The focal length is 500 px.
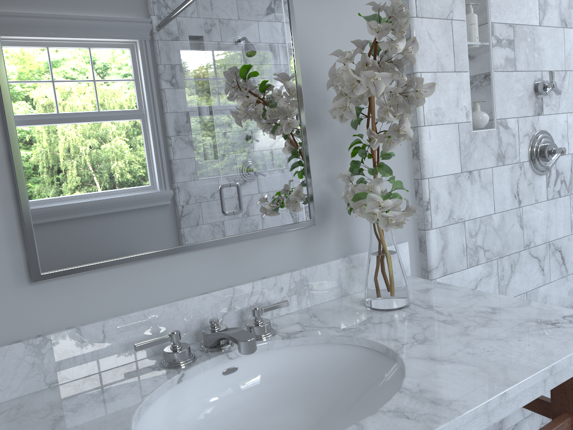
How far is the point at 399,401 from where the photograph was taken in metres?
0.82

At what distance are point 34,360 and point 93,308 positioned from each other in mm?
147

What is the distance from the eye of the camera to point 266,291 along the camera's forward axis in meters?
1.28

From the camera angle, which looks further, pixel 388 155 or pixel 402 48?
pixel 388 155

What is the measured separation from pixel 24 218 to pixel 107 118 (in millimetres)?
261

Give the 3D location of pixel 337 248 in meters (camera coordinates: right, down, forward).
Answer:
(0.15, 0.10, 1.42)

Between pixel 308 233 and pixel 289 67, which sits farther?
pixel 308 233

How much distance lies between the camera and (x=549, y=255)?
12.5ft

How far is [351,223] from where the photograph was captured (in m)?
1.45

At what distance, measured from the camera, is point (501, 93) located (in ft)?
14.1

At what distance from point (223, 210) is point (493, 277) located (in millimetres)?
3246

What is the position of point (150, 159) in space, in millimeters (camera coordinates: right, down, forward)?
(-301, -123, 1100)

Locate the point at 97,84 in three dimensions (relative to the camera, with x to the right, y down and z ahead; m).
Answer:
(-0.39, -0.27, 1.03)

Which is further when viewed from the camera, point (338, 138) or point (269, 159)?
point (338, 138)

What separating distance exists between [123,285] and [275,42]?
27.4 inches

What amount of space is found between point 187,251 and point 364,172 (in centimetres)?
59

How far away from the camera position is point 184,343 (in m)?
1.10

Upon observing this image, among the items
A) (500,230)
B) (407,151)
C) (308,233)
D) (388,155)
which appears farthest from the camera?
(500,230)

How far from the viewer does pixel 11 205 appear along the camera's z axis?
984mm

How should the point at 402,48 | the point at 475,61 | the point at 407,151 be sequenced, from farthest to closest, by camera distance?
the point at 475,61, the point at 407,151, the point at 402,48

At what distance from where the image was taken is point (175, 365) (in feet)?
3.44

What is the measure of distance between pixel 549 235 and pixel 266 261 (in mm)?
3304

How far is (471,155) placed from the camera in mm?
4263
